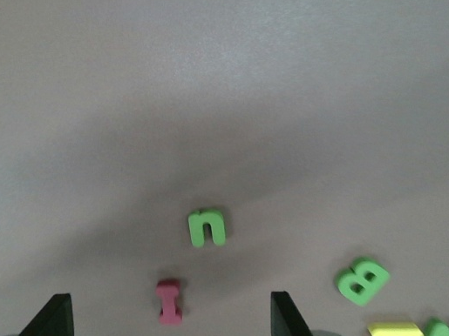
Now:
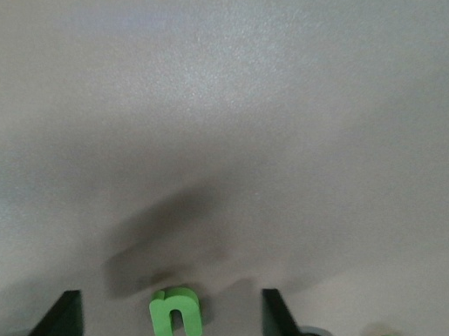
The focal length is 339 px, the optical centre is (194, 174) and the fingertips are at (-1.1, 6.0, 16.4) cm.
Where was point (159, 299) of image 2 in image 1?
[196, 214]
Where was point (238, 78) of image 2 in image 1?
[261, 56]
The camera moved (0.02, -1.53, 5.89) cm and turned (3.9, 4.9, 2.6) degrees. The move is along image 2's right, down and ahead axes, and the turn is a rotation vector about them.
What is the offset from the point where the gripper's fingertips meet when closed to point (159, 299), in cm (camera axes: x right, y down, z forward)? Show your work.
In image 1: (196, 214)
Lens distortion: small
Corrected for the turn = (196, 214) rotated by (-3.9, -4.9, -2.6) degrees = (169, 238)
Disparity in y = 238 - 299 = -61 px
Pixels from centre = 238 - 174 = 64 px
Depth = (focal length * move down - pixels from centre * move ahead) / disparity = (339 * (-1.53) - 64 * 5.89) / (-61) = (-518.67 - 376.96) / (-61) = -895.63 / (-61) = 14.7 cm
Right of the camera = (x - centre x) * depth / focal length = (159 - 194) * 14.7 / 339 = -1.5 cm
Down from the camera = (y - centre y) * depth / focal length = (299 - 174) * 14.7 / 339 = 5.4 cm
Offset = (right, down, depth) - fingertips = (-1.5, 5.4, 14.7) - (-1.1, 6.0, 16.4) = (-0.4, -0.6, -1.7) cm
Is that point where the fingertips would close? yes
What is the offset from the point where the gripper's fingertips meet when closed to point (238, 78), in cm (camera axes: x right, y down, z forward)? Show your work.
In image 1: (261, 56)
Lens distortion: small
Corrected for the turn = (261, 56) rotated by (-3.9, -4.9, -2.6) degrees = (226, 80)
Disparity in x = 226 - 238 = -12 px
Pixels from centre = 226 - 194 = 32 px
Depth = (focal length * move right - pixels from centre * move ahead) / disparity = (339 * 0.02 - 32 * 5.89) / (-12) = (6.78 - 188.48) / (-12) = -181.7 / (-12) = 15.1 cm
Right of the camera = (x - centre x) * depth / focal length = (238 - 194) * 15.1 / 339 = 2.0 cm
Down from the camera = (y - centre y) * depth / focal length = (78 - 174) * 15.1 / 339 = -4.3 cm
Offset = (right, down, depth) - fingertips = (2.0, -4.3, 15.1) - (-1.1, 6.0, 16.4) = (3.1, -10.3, -1.3) cm
Is that point where the fingertips would close? no
